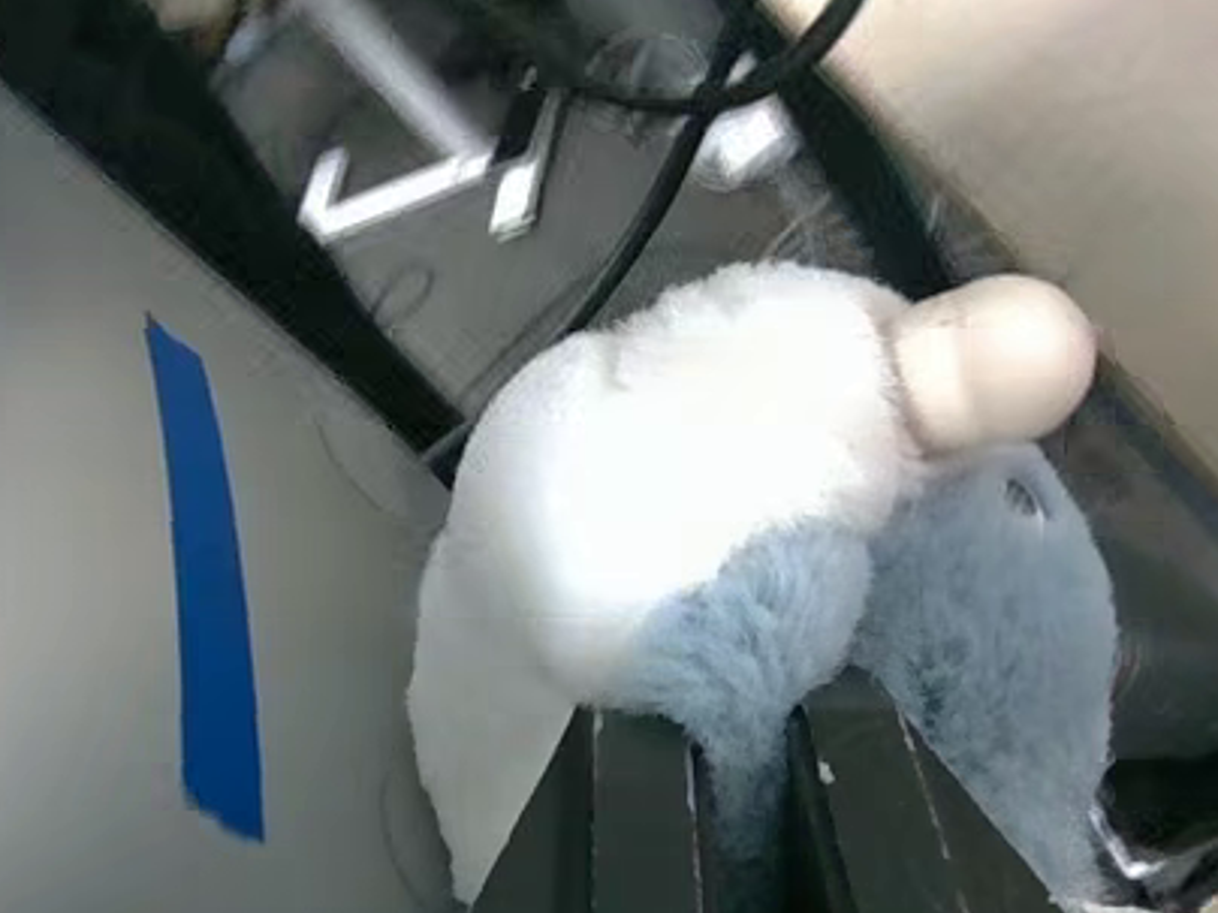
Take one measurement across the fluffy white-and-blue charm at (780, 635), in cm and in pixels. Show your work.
Actual size ≈ 7.3 cm
Edge pixels: (408, 698), (1110, 581)
Size in the image = √((1110 − 408)² + (698 − 581)²) = 712 px
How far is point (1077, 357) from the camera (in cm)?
10.0
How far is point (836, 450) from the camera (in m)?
0.095
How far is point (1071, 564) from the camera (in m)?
0.118
